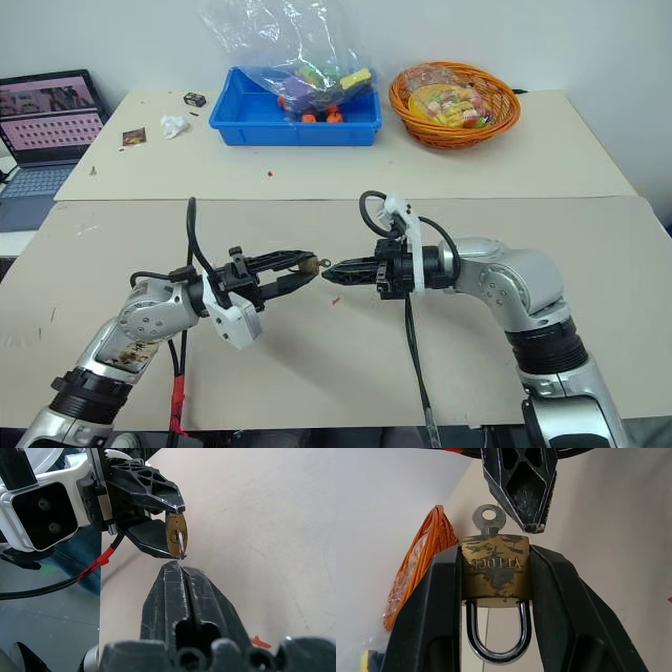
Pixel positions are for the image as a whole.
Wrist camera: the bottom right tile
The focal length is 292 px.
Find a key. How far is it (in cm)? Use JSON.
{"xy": [488, 519], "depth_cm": 10.7}
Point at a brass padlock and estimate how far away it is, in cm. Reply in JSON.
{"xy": [495, 570], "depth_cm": 9.1}
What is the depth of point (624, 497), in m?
0.217
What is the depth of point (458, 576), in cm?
7.8
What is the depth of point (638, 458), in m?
0.218
